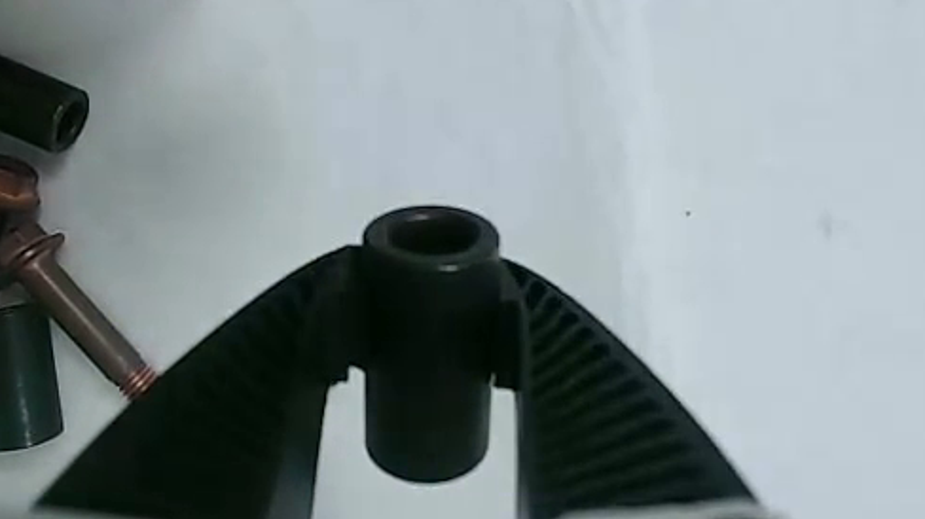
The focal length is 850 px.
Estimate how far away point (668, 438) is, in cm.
9.4
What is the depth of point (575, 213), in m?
0.220
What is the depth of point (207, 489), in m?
0.084
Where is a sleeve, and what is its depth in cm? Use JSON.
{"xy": [433, 396], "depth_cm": 13.1}
